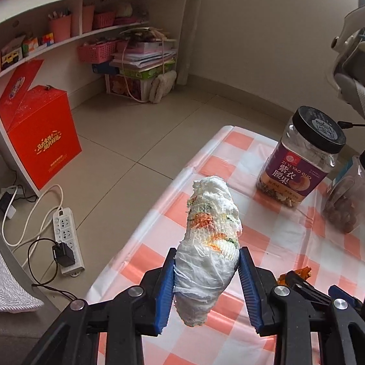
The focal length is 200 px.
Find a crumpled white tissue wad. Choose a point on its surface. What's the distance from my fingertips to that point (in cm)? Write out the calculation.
Where the fingertips would meet: pixel (208, 256), depth ≈ 13.1 cm
Crumpled white tissue wad: pixel (213, 217), depth ≈ 12.0 cm
Forward = object depth - fingertip depth = 12.0 - 13.1 = -1.1 cm
Right of the fingertips ≈ 0.3 cm
Down from the fingertips ≈ -2.7 cm
Straight-line distance = sqrt(forward^2 + right^2 + down^2) = sqrt((-1.1)^2 + 0.3^2 + (-2.7)^2) = 2.9 cm
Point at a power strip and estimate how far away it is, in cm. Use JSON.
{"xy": [66, 237], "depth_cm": 46.7}
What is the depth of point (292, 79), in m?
0.868
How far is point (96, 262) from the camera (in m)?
0.483
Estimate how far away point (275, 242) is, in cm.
31.4
